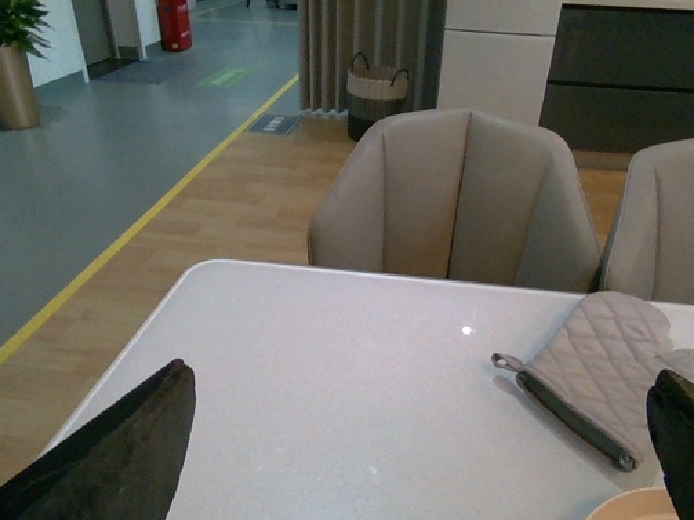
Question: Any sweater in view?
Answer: no

Question: Quick one: depth of the surface at (260,295)?
Answer: 29.7 inches

Question: Do you see a mitt anywhere?
Answer: yes

Question: Report the depth value at the surface at (533,306).
Answer: 28.7 inches

